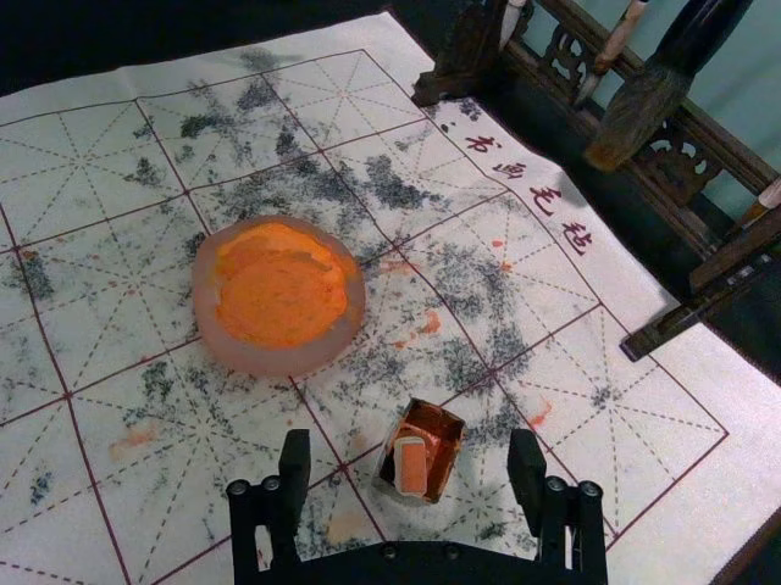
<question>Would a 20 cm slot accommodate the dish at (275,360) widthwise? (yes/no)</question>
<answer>yes</answer>
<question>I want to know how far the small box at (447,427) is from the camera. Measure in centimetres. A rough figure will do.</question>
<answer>21 cm</answer>
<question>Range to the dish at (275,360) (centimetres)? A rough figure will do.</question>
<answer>25 cm</answer>
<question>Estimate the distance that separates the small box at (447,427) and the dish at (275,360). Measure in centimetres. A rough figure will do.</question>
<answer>9 cm</answer>
